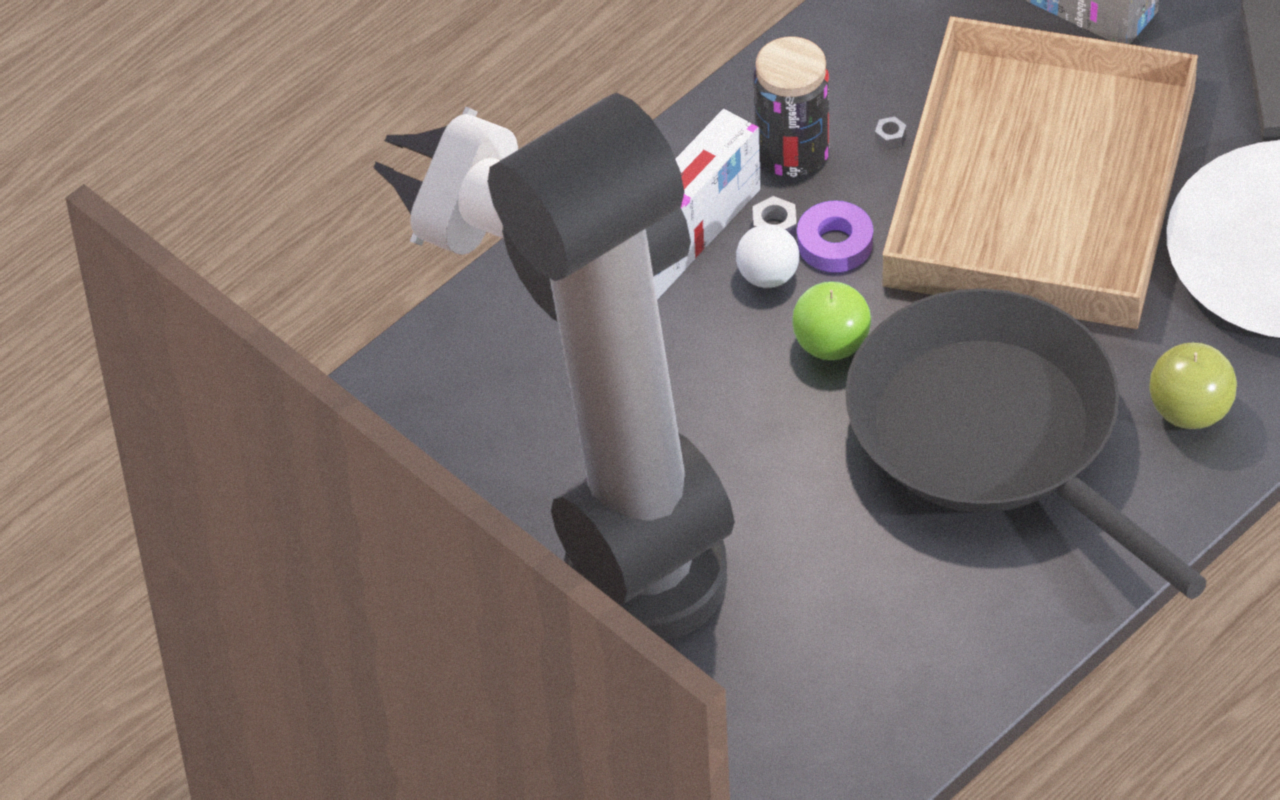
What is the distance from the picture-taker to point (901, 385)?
13.548ft

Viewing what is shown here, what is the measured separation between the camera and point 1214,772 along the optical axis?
4.719 m

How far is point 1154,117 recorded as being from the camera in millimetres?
4314

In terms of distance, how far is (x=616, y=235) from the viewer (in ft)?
11.924

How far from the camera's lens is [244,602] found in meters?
4.001

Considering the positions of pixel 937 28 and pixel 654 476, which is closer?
pixel 654 476

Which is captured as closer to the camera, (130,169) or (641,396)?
(641,396)

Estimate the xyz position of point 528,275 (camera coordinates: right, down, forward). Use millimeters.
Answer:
(-92, -103, 3842)

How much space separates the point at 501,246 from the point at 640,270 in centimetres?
56.8

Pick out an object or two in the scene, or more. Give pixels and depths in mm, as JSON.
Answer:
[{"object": "tray", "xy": [1041, 169], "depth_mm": 4280}, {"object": "ball", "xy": [767, 256], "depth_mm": 4167}]

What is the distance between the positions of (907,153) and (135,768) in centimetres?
108.7

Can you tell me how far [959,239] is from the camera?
423.2 centimetres

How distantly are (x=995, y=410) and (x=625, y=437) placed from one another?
442mm

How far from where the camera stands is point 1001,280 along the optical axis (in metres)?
4.157

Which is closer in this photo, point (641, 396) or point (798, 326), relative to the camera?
point (641, 396)

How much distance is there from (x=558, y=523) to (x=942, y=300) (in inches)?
17.19

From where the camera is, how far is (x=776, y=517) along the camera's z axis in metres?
4.050

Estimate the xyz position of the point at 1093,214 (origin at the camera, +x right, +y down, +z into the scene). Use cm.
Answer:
(41.5, -17.0, 424.4)
